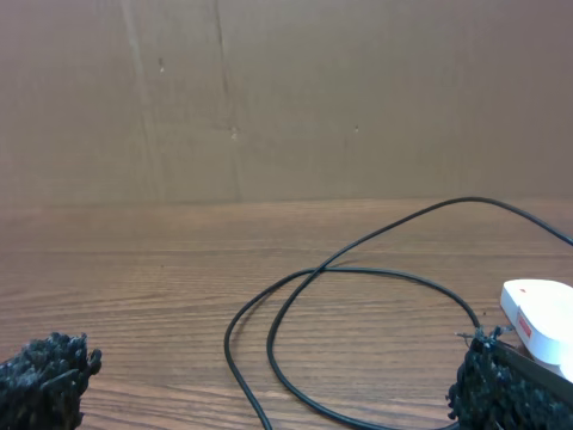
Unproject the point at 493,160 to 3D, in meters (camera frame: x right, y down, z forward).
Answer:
(0.308, -0.081, 0.579)

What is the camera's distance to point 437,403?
289mm

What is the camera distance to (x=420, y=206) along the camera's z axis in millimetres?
592

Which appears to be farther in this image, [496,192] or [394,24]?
[496,192]

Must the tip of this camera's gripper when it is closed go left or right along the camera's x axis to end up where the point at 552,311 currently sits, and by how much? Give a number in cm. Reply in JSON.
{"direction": "right", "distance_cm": 19.9}

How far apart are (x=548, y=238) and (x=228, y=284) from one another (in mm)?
394

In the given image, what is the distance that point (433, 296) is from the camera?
39.9 cm

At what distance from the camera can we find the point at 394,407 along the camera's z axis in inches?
11.32

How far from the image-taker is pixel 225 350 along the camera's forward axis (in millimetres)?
347

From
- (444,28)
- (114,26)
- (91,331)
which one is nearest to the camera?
(91,331)

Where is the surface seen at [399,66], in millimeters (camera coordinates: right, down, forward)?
(158, -209, 545)

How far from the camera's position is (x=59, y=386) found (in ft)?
0.27

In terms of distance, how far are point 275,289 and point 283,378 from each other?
12.7cm

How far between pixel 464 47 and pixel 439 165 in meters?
0.17

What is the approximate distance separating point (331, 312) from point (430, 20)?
1.334 ft

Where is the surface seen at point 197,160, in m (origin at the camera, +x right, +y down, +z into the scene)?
(-0.148, -0.090, 0.643)

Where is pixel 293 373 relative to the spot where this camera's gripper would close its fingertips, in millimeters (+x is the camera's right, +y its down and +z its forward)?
(8, 98, 229)

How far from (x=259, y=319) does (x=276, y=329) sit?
24 millimetres

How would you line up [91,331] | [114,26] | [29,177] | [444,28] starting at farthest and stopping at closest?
[29,177] → [114,26] → [444,28] → [91,331]

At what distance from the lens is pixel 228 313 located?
39.8cm

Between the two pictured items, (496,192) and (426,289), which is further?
(496,192)

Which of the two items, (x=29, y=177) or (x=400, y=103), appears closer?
(x=400, y=103)

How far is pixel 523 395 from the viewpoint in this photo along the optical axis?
0.243 feet

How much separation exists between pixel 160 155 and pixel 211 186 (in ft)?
0.33

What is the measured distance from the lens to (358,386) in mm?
307

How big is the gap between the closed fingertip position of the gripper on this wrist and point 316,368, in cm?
25.1

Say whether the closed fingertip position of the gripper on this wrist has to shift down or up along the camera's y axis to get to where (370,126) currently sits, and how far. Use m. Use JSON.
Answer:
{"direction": "up", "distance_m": 0.168}
